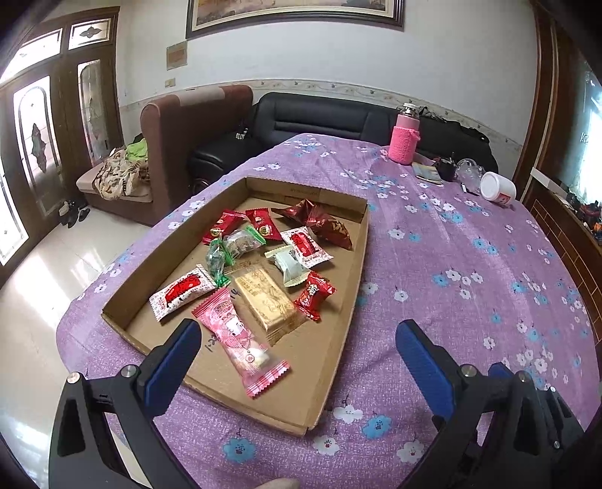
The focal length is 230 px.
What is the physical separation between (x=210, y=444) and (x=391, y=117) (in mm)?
1704

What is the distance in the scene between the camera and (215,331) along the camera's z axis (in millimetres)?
176

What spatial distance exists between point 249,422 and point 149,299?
16.5cm

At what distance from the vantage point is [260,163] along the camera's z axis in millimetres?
481

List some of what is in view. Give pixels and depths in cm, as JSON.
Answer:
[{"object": "pale green packet", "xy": [288, 263], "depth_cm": 24.1}, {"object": "pink wrapped snack", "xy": [241, 344], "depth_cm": 17.0}, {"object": "small red sweet", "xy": [314, 295], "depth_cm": 21.0}, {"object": "gold bar", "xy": [265, 299], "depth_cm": 21.6}, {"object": "white-and-red packet", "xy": [184, 292], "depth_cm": 21.0}, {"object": "purple flowered cloth", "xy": [470, 271], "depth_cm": 28.4}]

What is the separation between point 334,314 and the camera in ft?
0.73

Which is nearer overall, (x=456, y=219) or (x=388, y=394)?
(x=388, y=394)

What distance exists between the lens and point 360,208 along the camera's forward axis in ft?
1.09

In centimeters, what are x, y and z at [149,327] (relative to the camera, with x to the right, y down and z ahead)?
(-15.0, 7.5, 18.9)

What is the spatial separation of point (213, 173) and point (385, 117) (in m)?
1.16

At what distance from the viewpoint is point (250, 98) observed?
5.181ft

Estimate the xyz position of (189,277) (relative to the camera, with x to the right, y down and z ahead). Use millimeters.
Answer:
(-117, 25, 227)

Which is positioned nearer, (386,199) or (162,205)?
(386,199)

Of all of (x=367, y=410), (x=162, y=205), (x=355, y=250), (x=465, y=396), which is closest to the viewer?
(x=465, y=396)

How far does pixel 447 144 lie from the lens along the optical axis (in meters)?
1.21

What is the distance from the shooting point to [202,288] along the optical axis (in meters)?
0.22

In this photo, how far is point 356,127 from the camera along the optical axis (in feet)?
4.46

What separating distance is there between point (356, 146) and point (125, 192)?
1546mm
